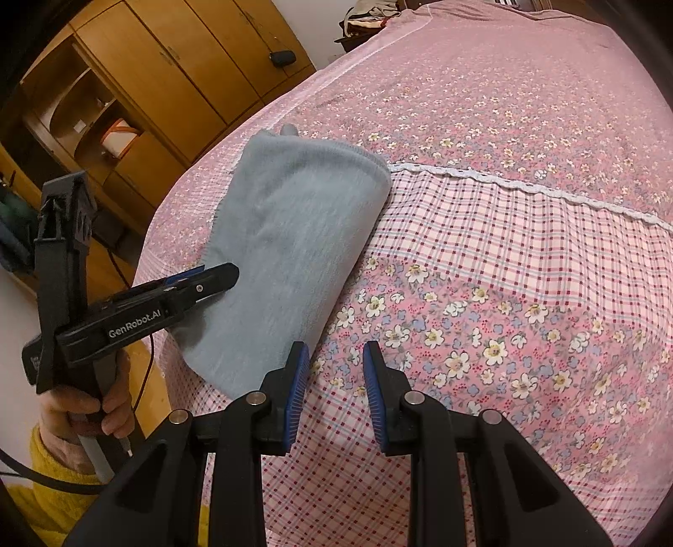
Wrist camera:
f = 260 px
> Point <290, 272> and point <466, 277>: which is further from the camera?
point <290, 272>
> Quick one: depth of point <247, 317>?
146 mm
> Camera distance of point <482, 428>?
58 mm
